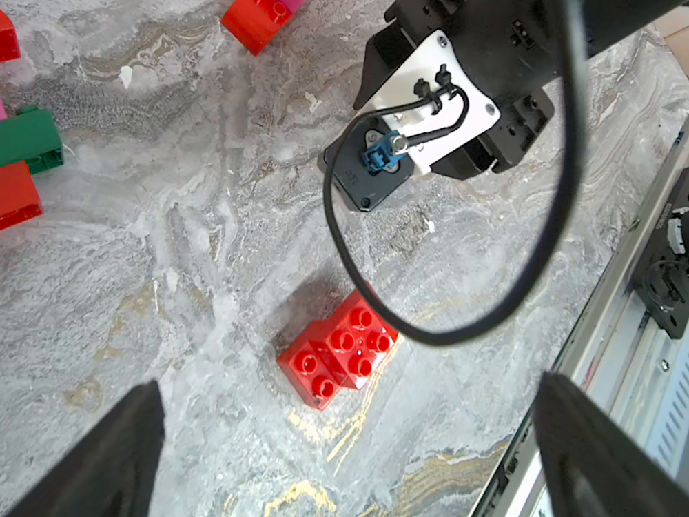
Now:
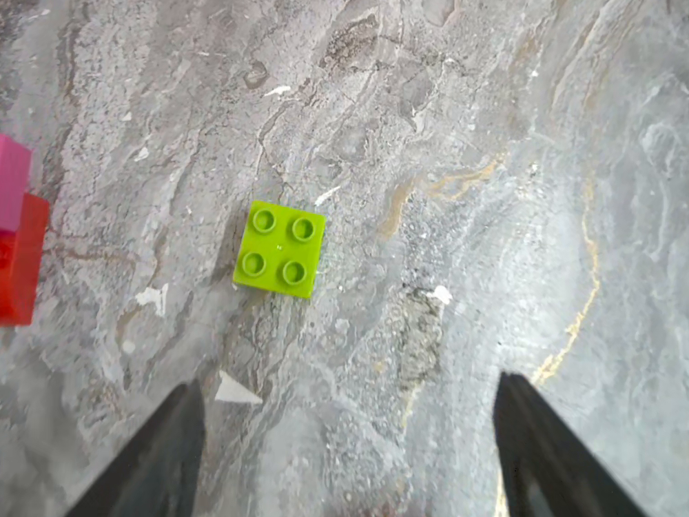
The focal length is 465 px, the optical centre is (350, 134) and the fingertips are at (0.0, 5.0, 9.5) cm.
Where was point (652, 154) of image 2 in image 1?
[552, 264]
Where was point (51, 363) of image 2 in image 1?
[253, 81]
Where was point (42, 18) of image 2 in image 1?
out of view
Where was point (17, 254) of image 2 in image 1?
[285, 24]
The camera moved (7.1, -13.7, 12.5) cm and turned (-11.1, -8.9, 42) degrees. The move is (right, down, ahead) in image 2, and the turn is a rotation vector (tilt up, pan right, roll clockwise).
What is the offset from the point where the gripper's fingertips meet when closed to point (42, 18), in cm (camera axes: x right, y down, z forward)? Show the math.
In image 1: out of view, so can't triangulate
Depth ≈ 23.0 cm
Right of the camera ≈ -15.3 cm
Down from the camera ≈ -5.4 cm
Offset = (right, down, depth) - fingertips = (-15.3, -5.4, 23.0) - (0.0, 5.0, 9.5) = (-15.3, -10.4, 13.5) cm
Between the fingers? no
